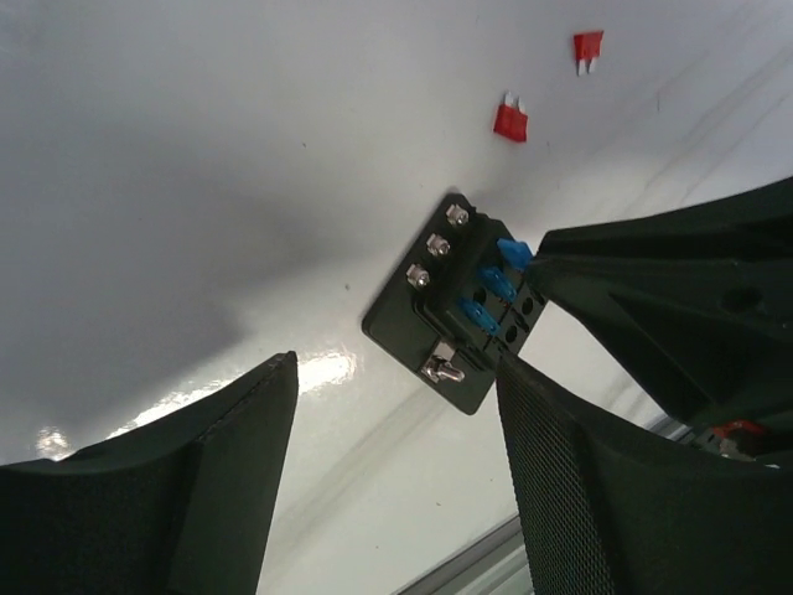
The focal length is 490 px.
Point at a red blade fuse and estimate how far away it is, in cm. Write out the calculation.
Pixel: (587, 42)
Opposite edges: (587, 32), (592, 71)
Apparent size = √((592 − 587)² + (71 − 32)²) = 39 px
Physical size ≈ 1.8 cm
Distance from the camera = focal length × physical size / apparent size = 490 × 1.8 / 39 = 22.6 cm
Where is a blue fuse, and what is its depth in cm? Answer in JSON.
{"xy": [475, 310], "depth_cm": 19.3}
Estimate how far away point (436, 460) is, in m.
0.235
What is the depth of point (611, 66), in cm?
25.6
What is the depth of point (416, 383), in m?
0.215
